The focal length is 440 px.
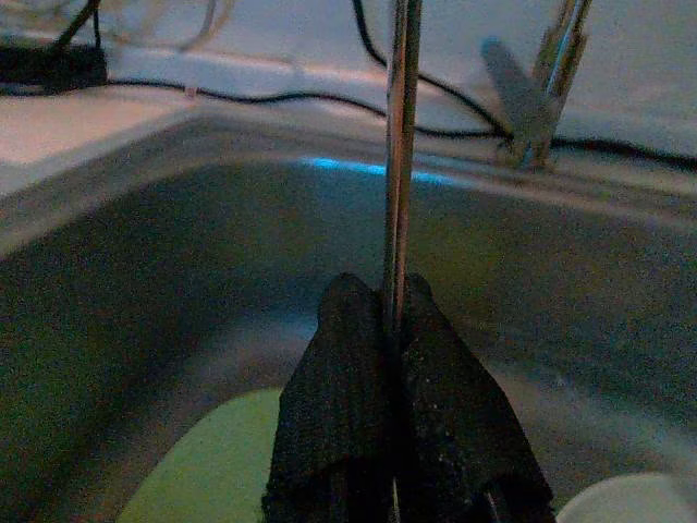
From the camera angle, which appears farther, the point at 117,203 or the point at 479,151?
the point at 479,151

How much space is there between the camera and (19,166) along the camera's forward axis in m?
0.249

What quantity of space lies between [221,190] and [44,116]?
15.6 cm

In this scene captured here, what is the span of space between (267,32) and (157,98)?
10.8 centimetres

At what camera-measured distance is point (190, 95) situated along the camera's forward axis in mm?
380

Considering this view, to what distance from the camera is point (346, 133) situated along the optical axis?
0.333m

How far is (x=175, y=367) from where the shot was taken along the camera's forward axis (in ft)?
0.984

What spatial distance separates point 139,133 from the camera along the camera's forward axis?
308mm

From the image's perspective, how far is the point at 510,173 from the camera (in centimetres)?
29.6

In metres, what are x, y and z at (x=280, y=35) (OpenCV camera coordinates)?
(-0.052, -0.182, 0.361)

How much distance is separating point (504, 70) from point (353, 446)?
10.14 inches

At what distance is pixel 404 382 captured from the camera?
6.7 centimetres

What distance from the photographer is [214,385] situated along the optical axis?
1.032 ft

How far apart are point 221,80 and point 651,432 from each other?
437 millimetres

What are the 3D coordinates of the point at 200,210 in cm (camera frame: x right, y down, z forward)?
(-9.3, -2.9, 28.5)

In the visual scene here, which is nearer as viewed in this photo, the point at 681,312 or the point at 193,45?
the point at 681,312

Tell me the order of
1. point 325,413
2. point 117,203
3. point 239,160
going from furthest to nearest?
1. point 239,160
2. point 117,203
3. point 325,413

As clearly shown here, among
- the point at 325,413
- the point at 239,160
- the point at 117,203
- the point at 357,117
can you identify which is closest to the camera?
the point at 325,413

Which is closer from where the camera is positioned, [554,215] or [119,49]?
[554,215]

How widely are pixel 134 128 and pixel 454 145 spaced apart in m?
0.235

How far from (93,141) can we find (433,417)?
0.307 m

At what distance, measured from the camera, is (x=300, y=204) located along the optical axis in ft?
1.015

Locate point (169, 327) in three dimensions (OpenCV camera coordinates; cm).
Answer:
(-11.5, 4.8, 28.8)
